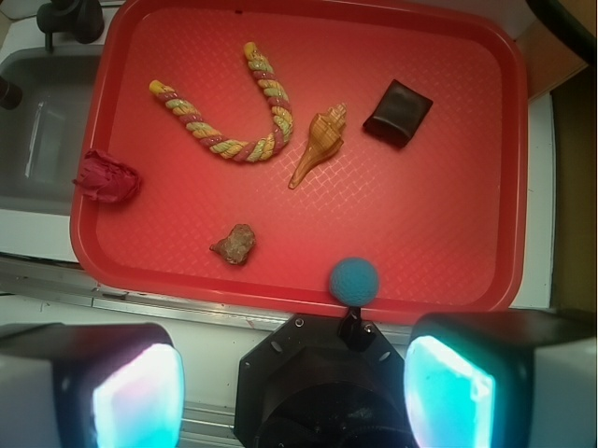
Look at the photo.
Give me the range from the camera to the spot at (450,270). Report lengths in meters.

0.277 meters

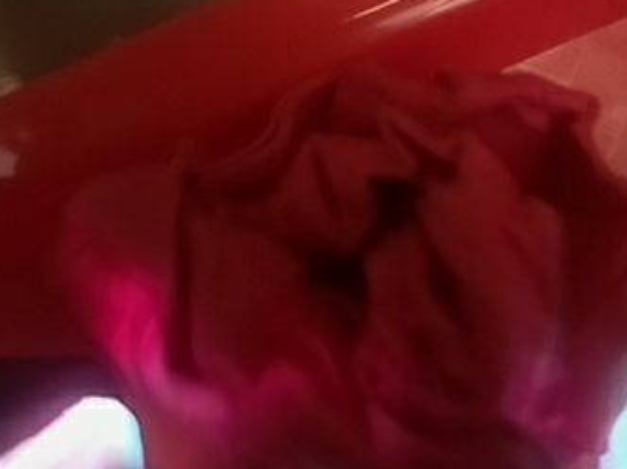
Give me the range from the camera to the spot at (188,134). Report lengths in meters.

0.061 meters

